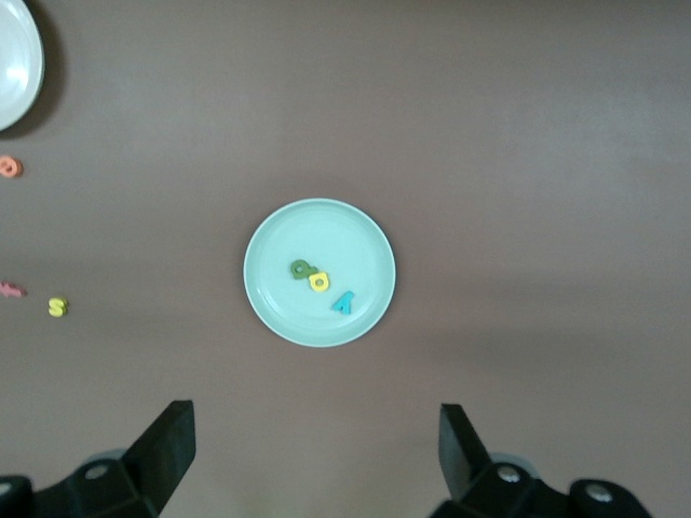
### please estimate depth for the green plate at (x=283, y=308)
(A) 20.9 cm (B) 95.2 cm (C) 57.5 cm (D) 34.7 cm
C

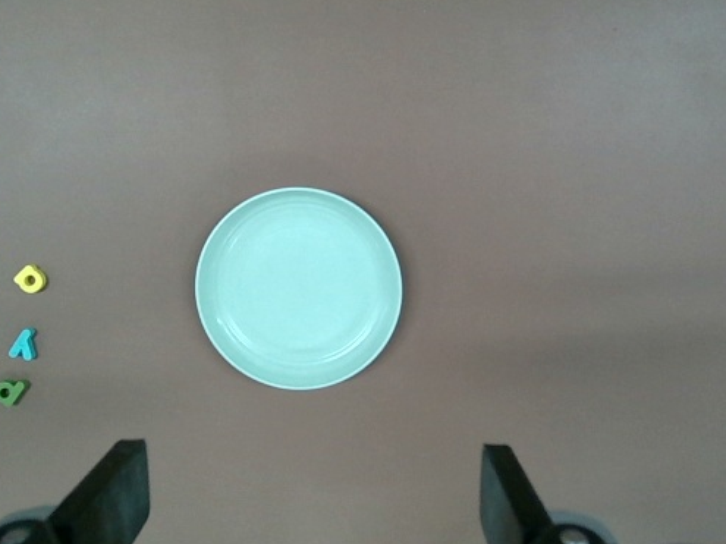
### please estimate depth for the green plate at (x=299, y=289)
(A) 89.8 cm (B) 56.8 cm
B

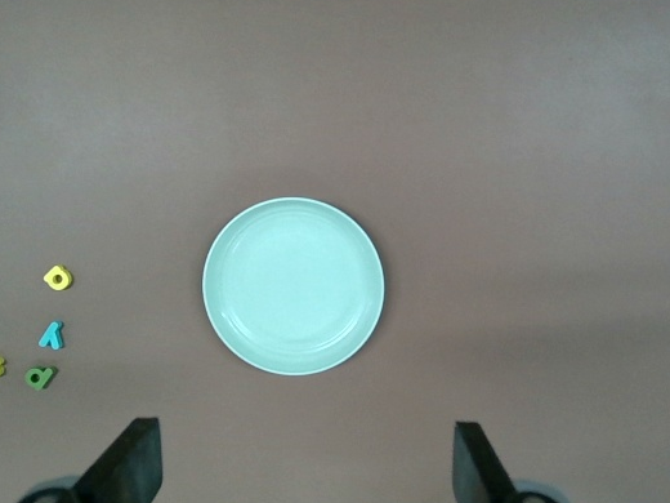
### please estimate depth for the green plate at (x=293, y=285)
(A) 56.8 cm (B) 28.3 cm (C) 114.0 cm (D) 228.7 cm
A

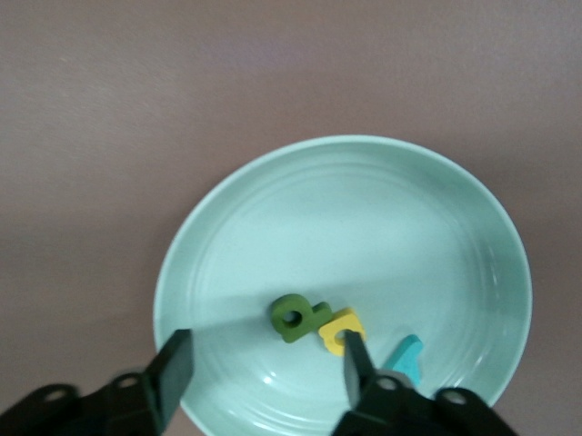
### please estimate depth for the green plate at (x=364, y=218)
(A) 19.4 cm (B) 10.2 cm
A

